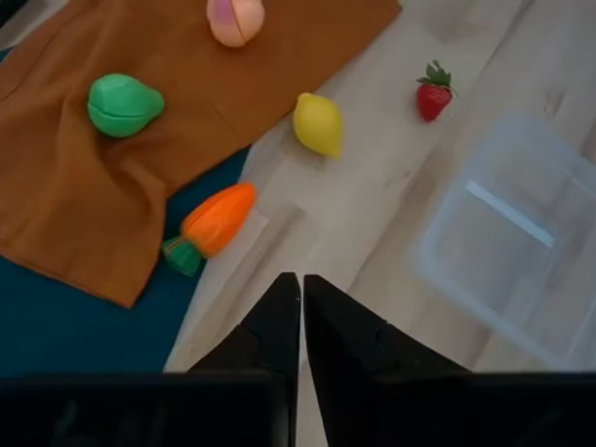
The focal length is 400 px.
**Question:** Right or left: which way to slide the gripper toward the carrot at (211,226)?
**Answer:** Left

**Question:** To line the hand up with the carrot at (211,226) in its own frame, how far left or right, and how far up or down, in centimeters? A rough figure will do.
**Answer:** Left: 5 cm, then down: 5 cm

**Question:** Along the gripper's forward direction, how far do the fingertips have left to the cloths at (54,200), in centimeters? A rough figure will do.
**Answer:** 20 cm

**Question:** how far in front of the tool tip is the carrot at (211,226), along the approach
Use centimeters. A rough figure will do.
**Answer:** 20 cm

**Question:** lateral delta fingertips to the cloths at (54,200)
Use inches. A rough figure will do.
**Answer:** Left: 7 in

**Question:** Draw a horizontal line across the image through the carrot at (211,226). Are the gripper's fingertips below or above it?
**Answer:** Below

